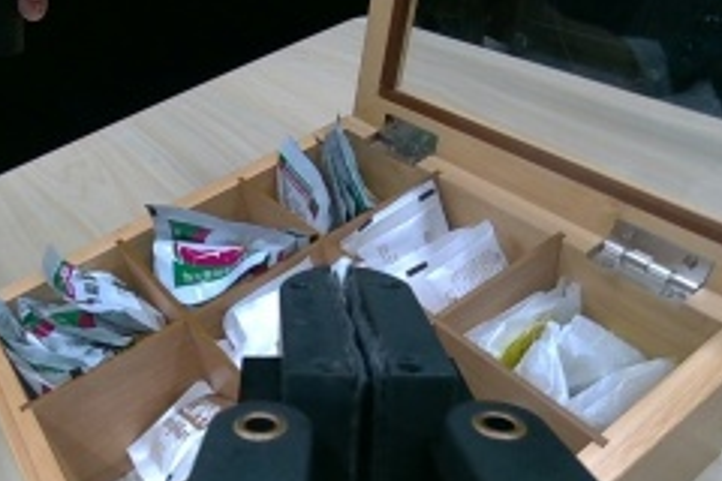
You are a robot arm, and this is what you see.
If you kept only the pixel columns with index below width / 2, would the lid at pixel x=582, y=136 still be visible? no
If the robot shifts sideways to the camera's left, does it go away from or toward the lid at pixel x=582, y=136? away from
